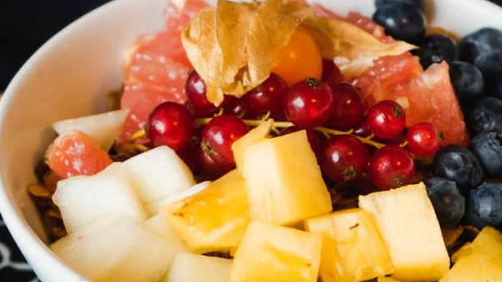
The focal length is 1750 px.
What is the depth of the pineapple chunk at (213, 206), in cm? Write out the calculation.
Opposite edges: (169, 222), (245, 181)
Physical size ~ 2.2 cm
Apparent size = sqrt((245 - 169)**2 + (222 - 181)**2) = 86 px
Distance from the camera = focal length * physical size / apparent size = 1750 * 2.2 / 86 = 44.8 cm
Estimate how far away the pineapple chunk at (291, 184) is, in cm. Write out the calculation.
Opposite edges: (270, 137), (291, 225)
Physical size ~ 2.3 cm
Apparent size = sqrt((291 - 270)**2 + (225 - 137)**2) = 90 px
Distance from the camera = focal length * physical size / apparent size = 1750 * 2.3 / 90 = 44.7 cm
